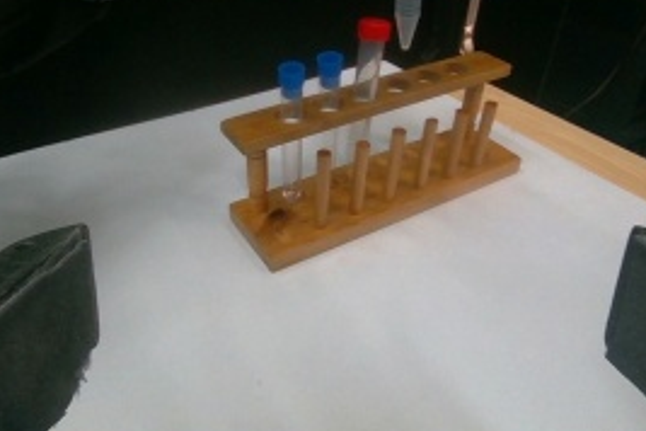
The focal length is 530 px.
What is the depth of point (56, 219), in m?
0.403
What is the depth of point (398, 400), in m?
0.279
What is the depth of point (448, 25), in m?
1.486
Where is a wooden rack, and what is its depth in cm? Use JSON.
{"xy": [359, 197], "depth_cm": 37.2}
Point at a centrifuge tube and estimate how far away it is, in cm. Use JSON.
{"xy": [291, 69], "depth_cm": 32.7}
